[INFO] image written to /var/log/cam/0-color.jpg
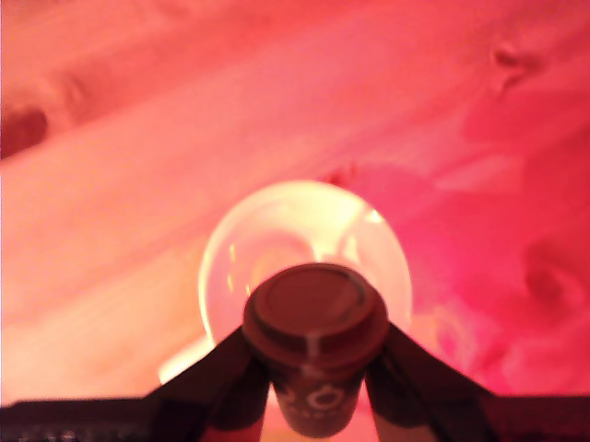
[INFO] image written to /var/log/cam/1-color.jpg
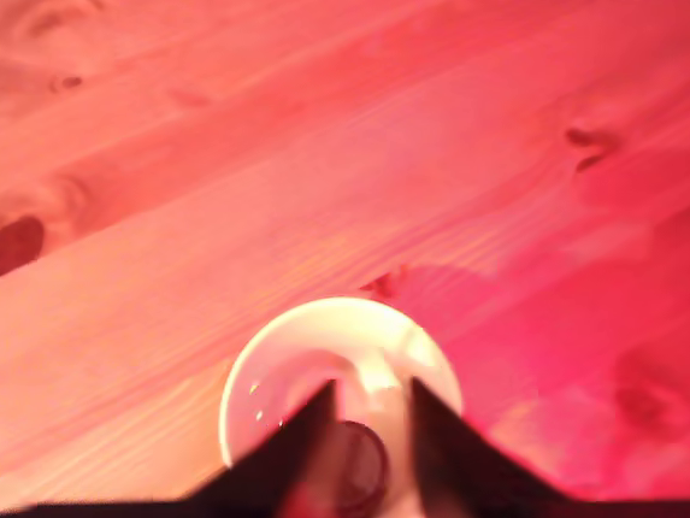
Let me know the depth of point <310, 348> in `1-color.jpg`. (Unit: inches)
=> 8.2 inches.
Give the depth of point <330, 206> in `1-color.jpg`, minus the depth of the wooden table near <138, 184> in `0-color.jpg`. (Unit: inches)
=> 1.9 inches.
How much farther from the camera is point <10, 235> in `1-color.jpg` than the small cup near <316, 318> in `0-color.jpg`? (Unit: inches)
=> 7.8 inches.
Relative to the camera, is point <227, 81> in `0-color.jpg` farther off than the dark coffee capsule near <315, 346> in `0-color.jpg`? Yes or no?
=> Yes.
